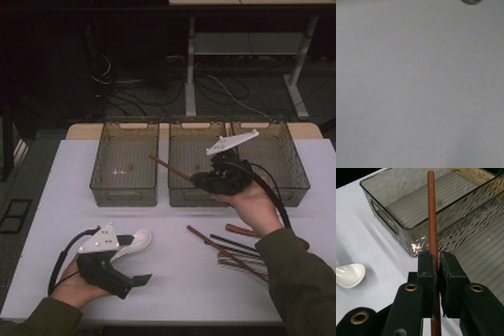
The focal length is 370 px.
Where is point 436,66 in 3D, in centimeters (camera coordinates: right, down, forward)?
(0.8, -0.9, 20.1)

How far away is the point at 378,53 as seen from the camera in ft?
0.653

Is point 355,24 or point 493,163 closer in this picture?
point 493,163

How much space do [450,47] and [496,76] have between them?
3.0 centimetres

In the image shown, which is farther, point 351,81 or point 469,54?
point 469,54

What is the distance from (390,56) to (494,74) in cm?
5.8

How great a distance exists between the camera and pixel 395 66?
0.195 meters

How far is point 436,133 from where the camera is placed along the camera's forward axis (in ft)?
0.565

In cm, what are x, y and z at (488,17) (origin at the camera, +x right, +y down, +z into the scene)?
(4.2, -4.2, 24.1)

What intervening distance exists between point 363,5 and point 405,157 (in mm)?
106

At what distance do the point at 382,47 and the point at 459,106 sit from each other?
0.054 metres

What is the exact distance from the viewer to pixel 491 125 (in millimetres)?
183

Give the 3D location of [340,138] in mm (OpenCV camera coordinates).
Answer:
(-36, 24, 159)

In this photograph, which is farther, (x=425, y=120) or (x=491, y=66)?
(x=491, y=66)

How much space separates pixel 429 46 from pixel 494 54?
1.52 inches

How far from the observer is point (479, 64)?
0.210 m

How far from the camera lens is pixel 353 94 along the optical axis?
176 mm

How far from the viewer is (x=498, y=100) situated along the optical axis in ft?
0.640

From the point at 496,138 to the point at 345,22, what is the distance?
10.5 centimetres

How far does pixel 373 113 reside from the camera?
0.564ft

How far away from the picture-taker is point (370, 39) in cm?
20.4
